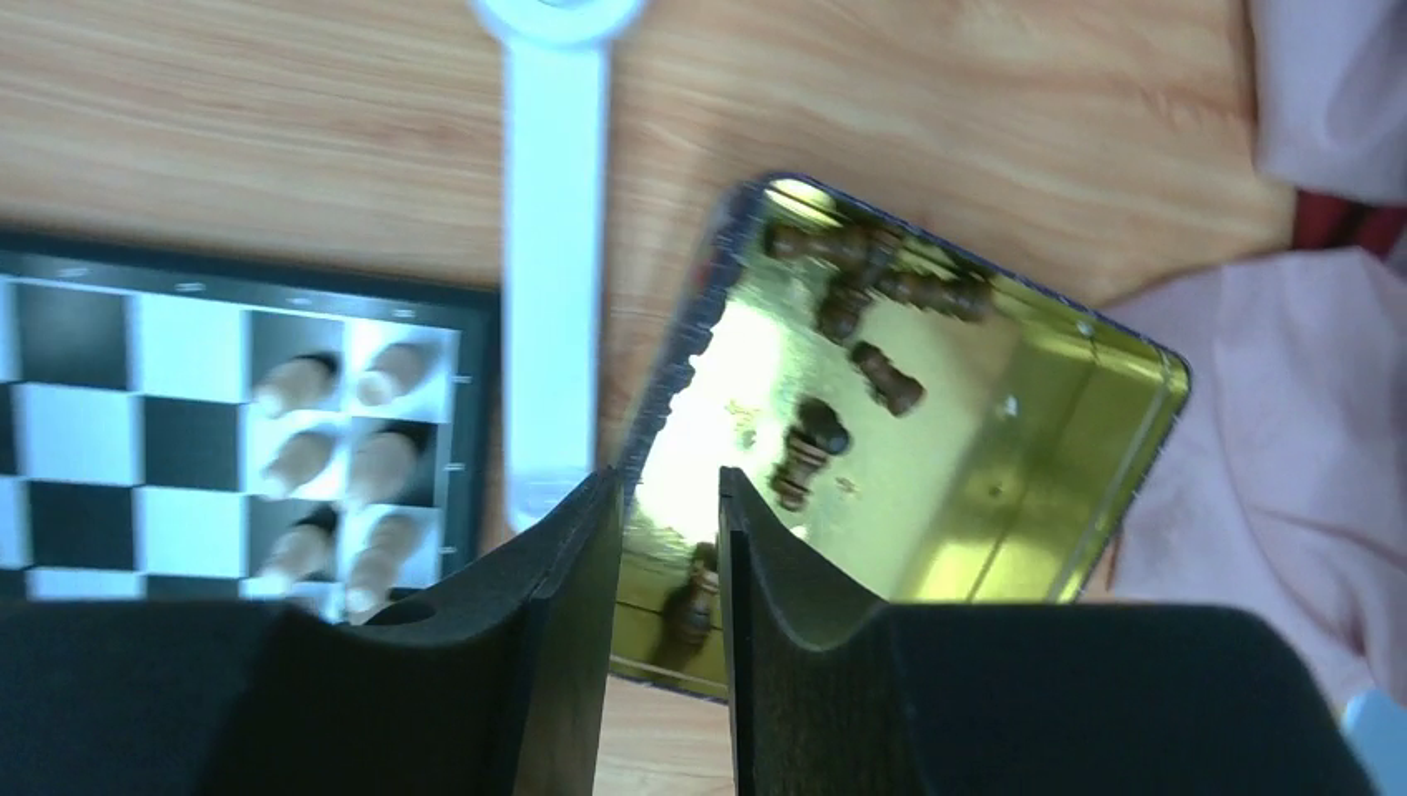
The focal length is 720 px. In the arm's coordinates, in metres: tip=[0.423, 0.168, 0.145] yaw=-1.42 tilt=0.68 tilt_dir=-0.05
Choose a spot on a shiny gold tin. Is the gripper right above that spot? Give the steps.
Shiny gold tin: pixel (964, 506)
Spot straight below the gripper: (641, 410)
Offset right in the image ≈ 0.140 m
Offset up in the image ≈ -0.058 m
Image right, in the arm's axes = (cos(yaw), sin(yaw)) = (cos(-1.42), sin(-1.42)) = (0.150, -0.989)
Image up, in the arm's axes = (-sin(yaw), cos(yaw)) = (0.989, 0.150)
Move = offset right * image right + offset up * image up = 0.140 * (0.150, -0.989) + (-0.058) * (0.989, 0.150) = (-0.036, -0.147) m
Goal = tip + move = (0.423, 0.168) + (-0.036, -0.147) = (0.387, 0.021) m
Distance to move = sqrt((-0.036)^2 + (-0.147)^2) = 0.151 m
Lined up (within 0.02 m)? 0.151 >= 0.02, so no
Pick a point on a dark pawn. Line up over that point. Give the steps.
Dark pawn: pixel (896, 388)
Spot straight below the gripper: (641, 410)
Offset right in the image ≈ 0.098 m
Offset up in the image ≈ -0.003 m
Image right, in the arm's axes = (cos(yaw), sin(yaw)) = (cos(-1.42), sin(-1.42)) = (0.150, -0.989)
Image up, in the arm's axes = (-sin(yaw), cos(yaw)) = (0.989, 0.150)
Move = offset right * image right + offset up * image up = 0.098 * (0.150, -0.989) + (-0.003) * (0.989, 0.150) = (0.012, -0.097) m
Goal = tip + move = (0.423, 0.168) + (0.012, -0.097) = (0.435, 0.071) m
Distance to move = sqrt(0.012^2 + (-0.097)^2) = 0.098 m
Lined up before moving (within 0.02 m)? 0.098 >= 0.02, so no
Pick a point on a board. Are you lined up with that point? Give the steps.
Board: pixel (143, 332)
Spot straight below the gripper: (641, 410)
Offset right in the image ≈ -0.152 m
Offset up in the image ≈ 0.023 m
Image right, in the arm's axes = (cos(yaw), sin(yaw)) = (cos(-1.42), sin(-1.42)) = (0.150, -0.989)
Image up, in the arm's axes = (-sin(yaw), cos(yaw)) = (0.989, 0.150)
Move = offset right * image right + offset up * image up = -0.152 * (0.150, -0.989) + 0.023 * (0.989, 0.150) = (0.000, 0.154) m
Goal = tip + move = (0.423, 0.168) + (0.000, 0.154) = (0.423, 0.322) m
Distance to move = sqrt(0.000^2 + 0.154^2) = 0.154 m
Lined up (within 0.02 m)? 0.154 >= 0.02, so no
